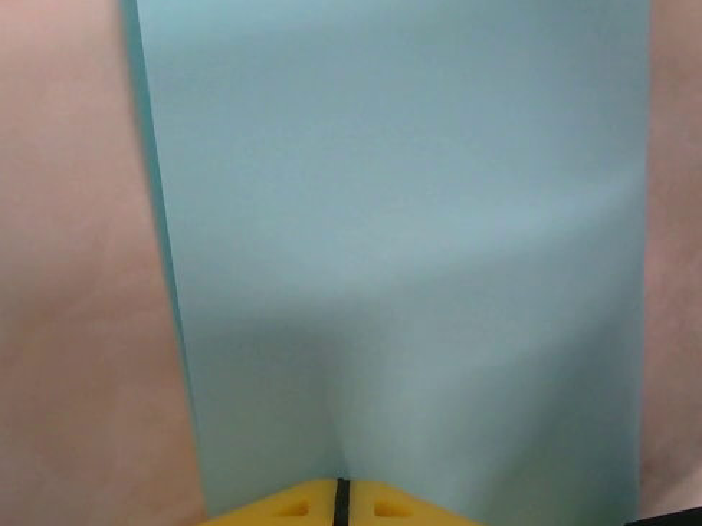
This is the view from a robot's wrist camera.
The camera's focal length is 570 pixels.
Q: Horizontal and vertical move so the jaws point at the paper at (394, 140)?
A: Go 9mm right and 55mm up.
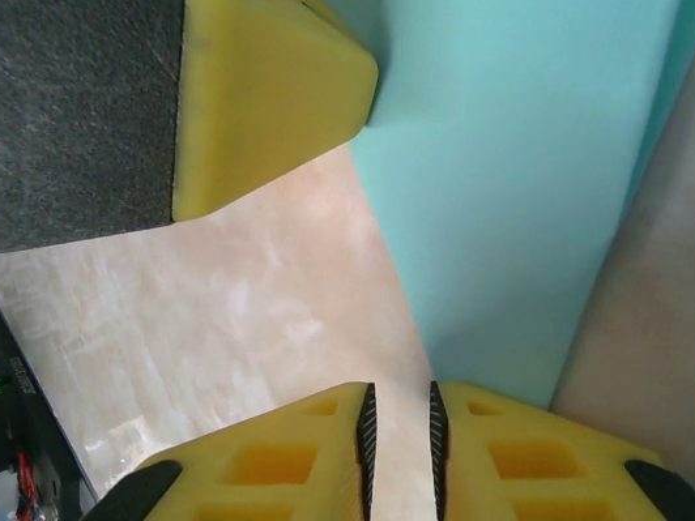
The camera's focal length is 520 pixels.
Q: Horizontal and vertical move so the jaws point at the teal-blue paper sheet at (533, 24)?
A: Go 19mm right and 65mm up.
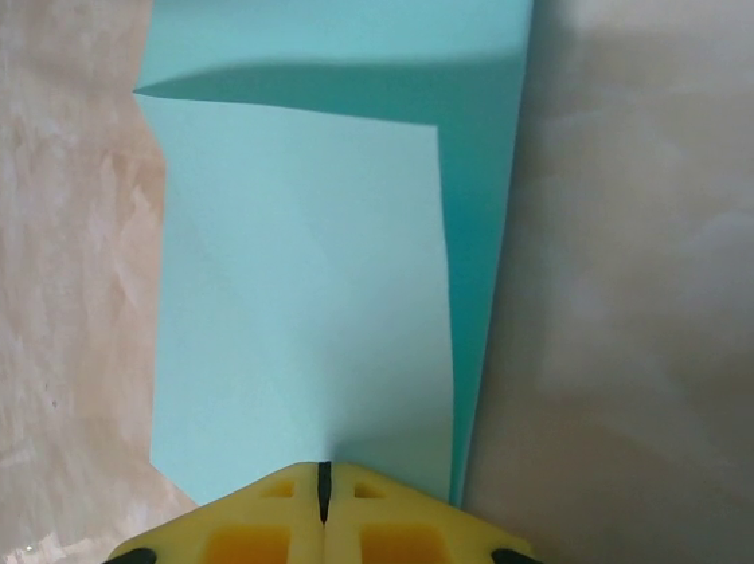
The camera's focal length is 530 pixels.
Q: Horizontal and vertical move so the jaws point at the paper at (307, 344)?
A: Go 4mm left and 22mm up.
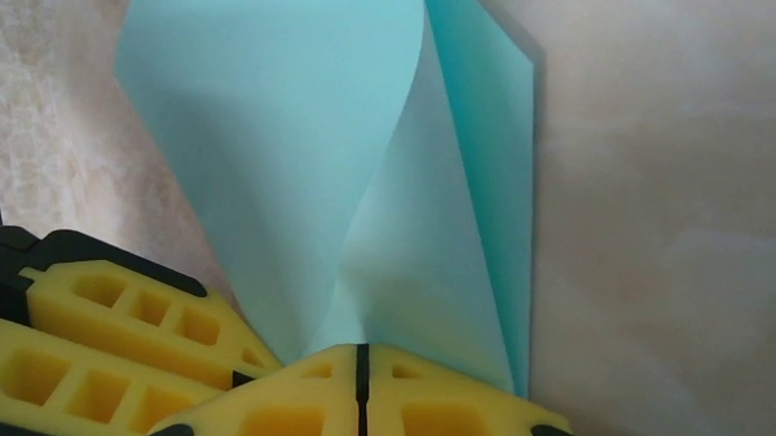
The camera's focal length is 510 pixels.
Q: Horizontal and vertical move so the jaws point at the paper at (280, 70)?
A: Go 18mm left and 46mm up.
